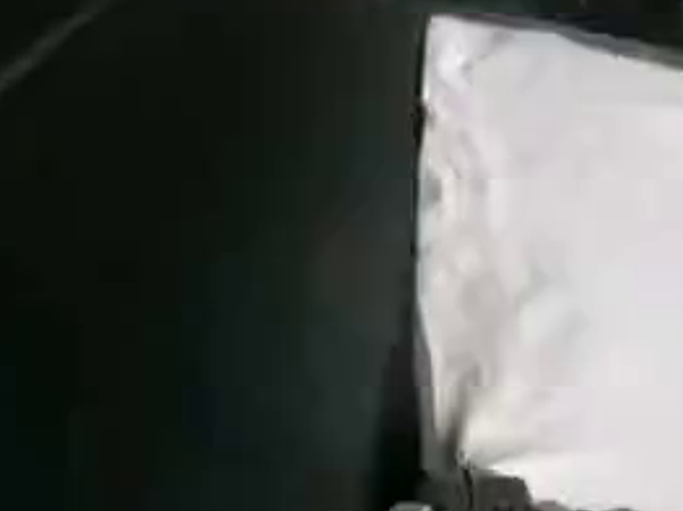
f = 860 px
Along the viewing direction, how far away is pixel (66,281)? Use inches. 13.5in
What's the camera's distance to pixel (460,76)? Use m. 0.556m
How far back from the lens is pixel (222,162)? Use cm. 43.2cm
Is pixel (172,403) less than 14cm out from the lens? No
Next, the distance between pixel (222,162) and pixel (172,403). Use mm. 167mm
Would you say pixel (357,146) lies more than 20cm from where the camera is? Yes
